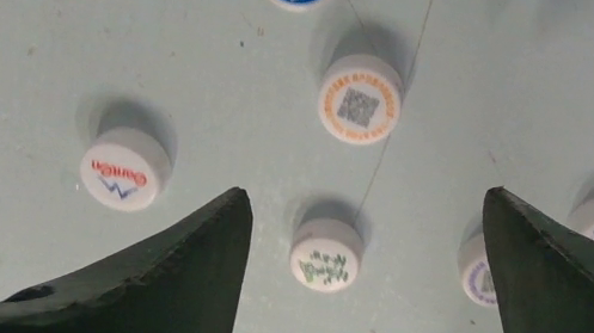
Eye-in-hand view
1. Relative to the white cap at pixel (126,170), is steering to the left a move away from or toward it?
Toward.
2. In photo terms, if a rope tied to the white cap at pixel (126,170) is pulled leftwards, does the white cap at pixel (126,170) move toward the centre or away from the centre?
Away from the centre.
